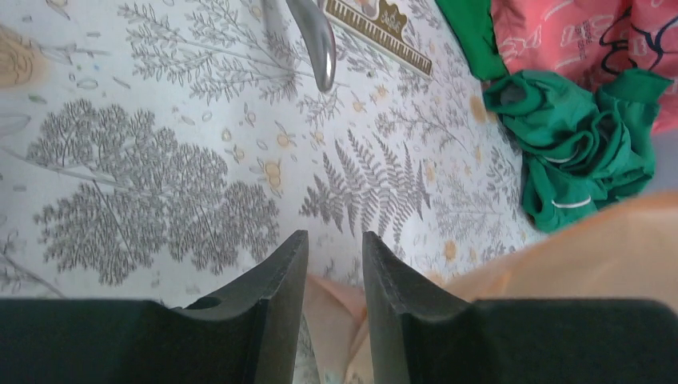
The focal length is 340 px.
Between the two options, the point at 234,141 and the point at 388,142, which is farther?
the point at 388,142

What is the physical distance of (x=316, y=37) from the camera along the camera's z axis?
21.6 cm

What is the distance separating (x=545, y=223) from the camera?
47.7 centimetres

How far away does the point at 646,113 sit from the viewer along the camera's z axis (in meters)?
0.50

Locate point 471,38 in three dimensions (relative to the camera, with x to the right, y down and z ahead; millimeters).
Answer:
(174, -209, 455)

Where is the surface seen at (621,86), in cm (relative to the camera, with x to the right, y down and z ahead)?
(42.0, -16.4, 50.8)

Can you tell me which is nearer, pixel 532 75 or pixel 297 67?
pixel 297 67

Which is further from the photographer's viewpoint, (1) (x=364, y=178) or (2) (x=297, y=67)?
(1) (x=364, y=178)

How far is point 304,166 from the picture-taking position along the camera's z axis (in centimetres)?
25.0

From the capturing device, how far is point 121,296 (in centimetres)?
16.4

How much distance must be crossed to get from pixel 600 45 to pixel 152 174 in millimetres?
642

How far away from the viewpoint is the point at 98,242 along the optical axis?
0.16m

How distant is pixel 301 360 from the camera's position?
220 mm

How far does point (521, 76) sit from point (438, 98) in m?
0.16

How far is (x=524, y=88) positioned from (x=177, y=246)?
17.25 inches

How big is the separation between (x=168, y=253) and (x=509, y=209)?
428mm

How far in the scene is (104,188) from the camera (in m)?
0.17
